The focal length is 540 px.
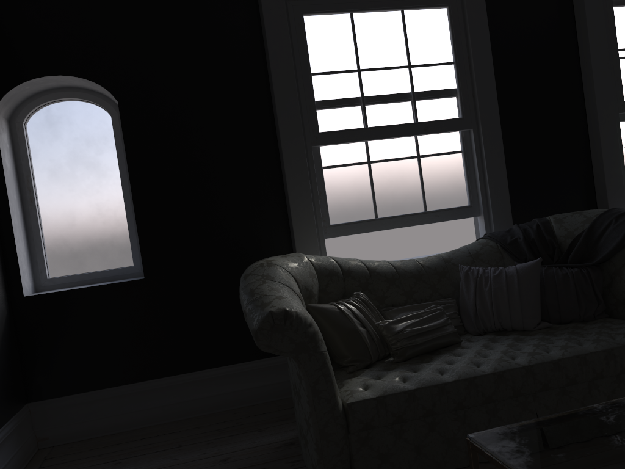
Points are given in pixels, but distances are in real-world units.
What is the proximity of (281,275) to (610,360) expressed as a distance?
6.06 feet

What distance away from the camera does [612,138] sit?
4.68 metres

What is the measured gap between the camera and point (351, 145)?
430 centimetres

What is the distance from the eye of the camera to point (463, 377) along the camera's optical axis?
2.79 m

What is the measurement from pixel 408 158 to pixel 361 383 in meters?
2.18

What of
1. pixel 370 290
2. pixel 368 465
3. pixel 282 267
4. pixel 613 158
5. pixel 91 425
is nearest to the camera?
pixel 368 465

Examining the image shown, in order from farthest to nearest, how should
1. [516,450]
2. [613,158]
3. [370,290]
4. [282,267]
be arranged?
1. [613,158]
2. [370,290]
3. [282,267]
4. [516,450]

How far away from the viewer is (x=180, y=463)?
3.24 m

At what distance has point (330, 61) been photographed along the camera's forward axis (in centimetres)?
420

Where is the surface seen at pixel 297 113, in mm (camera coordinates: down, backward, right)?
(-999, -4097, -113)

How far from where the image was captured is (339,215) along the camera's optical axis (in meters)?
4.29

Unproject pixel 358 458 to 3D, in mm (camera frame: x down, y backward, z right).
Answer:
(1043, -2650, 226)

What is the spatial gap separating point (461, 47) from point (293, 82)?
4.74ft

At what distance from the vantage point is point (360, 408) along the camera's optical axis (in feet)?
8.70

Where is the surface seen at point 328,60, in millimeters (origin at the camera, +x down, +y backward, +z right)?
(-1432, -4202, 126)

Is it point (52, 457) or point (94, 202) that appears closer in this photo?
point (52, 457)

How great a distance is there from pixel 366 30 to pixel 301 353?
2827 mm

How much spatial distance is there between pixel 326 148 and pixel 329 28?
92 centimetres

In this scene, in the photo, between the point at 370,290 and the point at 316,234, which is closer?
the point at 370,290

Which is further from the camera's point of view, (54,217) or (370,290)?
(54,217)

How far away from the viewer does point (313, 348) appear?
2.58m

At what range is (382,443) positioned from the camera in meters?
2.67

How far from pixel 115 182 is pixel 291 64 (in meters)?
1.66
